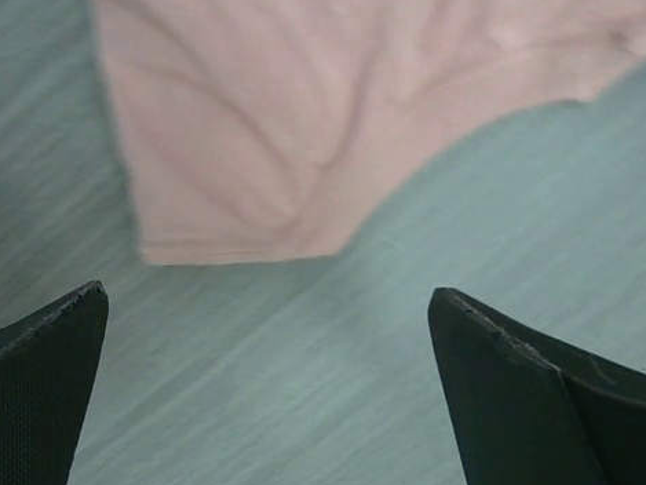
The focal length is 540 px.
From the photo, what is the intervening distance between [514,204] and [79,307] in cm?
20.5

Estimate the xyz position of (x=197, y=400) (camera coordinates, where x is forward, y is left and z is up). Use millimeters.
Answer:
(263, 62, -77)

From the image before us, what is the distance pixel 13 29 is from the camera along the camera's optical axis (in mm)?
228

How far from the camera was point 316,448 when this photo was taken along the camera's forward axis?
0.273 metres

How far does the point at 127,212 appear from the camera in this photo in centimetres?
24.6

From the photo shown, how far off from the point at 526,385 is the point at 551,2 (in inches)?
7.52

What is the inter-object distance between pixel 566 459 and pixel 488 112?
18.8 cm

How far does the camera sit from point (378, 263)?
0.261 metres

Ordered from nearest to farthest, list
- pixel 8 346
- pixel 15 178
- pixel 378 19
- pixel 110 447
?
pixel 8 346, pixel 378 19, pixel 15 178, pixel 110 447

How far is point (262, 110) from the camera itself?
218 millimetres

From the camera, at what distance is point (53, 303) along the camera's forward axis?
12.6 cm

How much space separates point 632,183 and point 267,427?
0.212m

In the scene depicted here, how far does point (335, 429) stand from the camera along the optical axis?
0.893 ft

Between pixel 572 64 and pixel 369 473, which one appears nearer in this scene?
pixel 572 64

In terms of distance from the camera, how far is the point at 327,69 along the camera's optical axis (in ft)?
0.715

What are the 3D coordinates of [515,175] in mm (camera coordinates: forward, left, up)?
(260, -90, 32)

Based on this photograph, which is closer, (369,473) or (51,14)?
(51,14)

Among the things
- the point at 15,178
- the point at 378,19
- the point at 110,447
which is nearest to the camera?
the point at 378,19

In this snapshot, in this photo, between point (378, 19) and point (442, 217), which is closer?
point (378, 19)

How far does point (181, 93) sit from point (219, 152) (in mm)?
29

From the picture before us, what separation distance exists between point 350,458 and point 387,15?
0.208 meters

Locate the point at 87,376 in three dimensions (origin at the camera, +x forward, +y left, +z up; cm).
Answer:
(13.2, 5.9, -3.4)

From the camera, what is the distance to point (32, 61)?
23.1 cm
